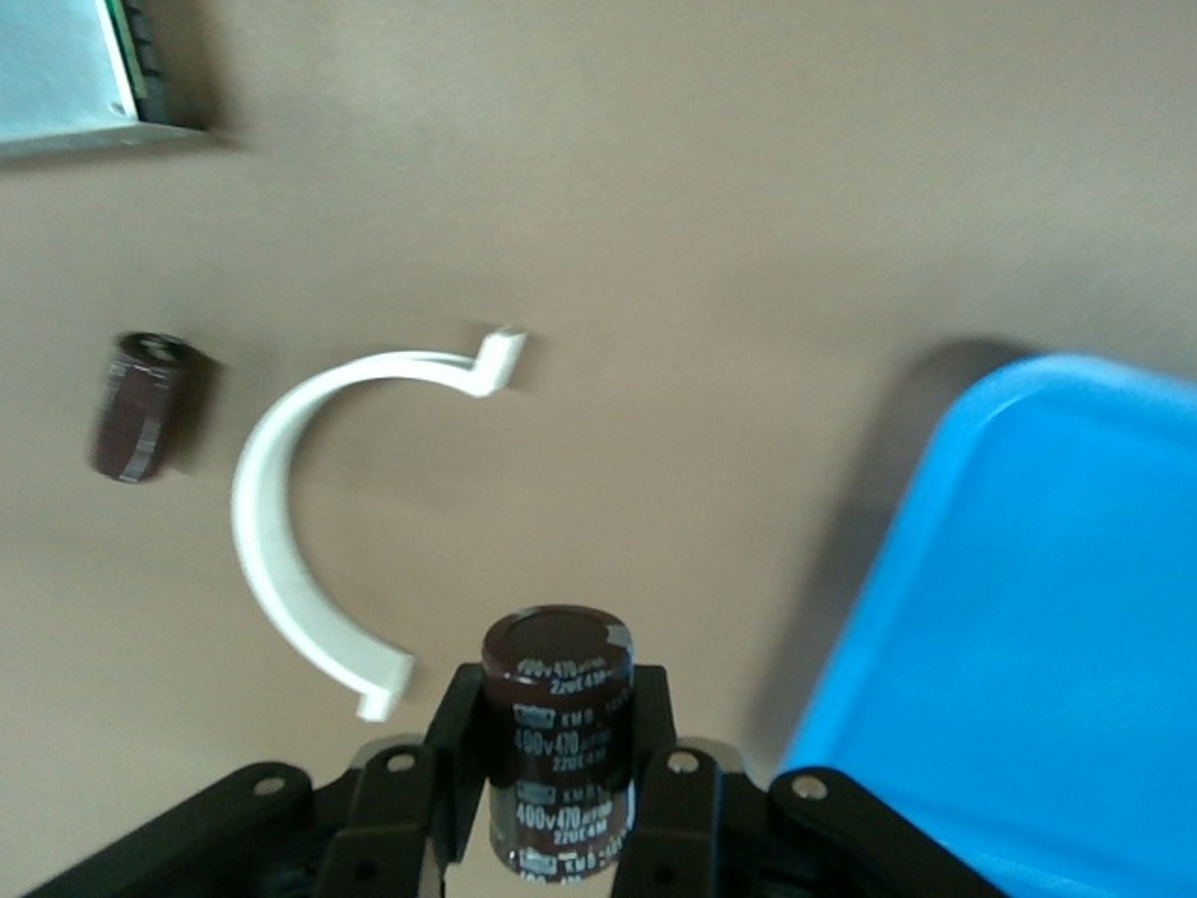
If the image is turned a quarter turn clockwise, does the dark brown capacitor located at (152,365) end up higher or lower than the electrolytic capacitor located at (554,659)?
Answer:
higher
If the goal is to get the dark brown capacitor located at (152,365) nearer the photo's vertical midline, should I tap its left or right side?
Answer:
left
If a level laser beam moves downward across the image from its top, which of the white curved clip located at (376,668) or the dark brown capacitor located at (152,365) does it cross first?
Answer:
the dark brown capacitor
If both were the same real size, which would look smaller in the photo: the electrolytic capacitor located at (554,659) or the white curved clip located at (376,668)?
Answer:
the white curved clip
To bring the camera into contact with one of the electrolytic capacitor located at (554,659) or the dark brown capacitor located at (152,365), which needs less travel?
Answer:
the electrolytic capacitor
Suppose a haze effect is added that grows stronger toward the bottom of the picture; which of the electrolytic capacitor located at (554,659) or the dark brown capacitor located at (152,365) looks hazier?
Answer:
the electrolytic capacitor
